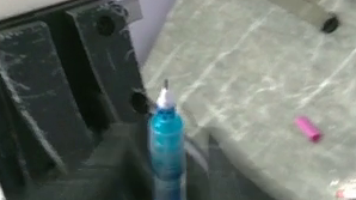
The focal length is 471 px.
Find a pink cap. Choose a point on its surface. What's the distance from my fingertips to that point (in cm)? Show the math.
Where the fingertips would meet: at (162, 138), depth: about 14.9 cm
Pink cap: at (306, 129), depth: about 49.6 cm
Ahead = object depth - fingertip depth = 49.6 - 14.9 = 34.7 cm
Right of the fingertips: about 13.9 cm
Down from the fingertips: about 3.3 cm
Straight-line distance = sqrt(ahead^2 + right^2 + down^2) = sqrt(34.7^2 + 13.9^2 + 3.3^2) = 37.5 cm
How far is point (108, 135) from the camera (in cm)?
13.4
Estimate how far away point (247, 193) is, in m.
0.091
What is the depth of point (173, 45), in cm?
72.1
